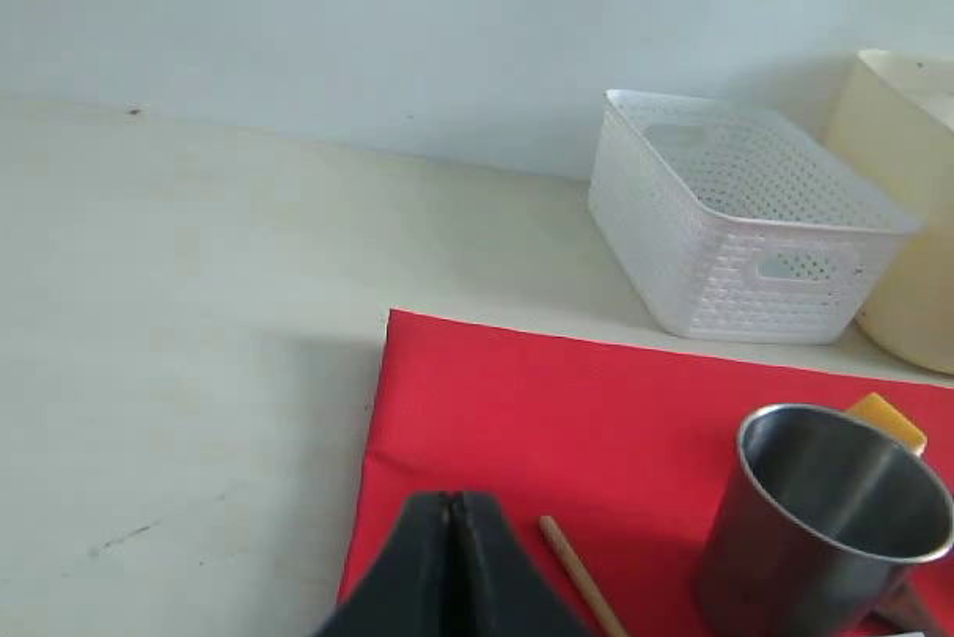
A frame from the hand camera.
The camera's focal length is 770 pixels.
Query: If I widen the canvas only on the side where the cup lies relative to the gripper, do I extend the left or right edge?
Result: Right.
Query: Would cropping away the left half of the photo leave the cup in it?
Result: Yes.
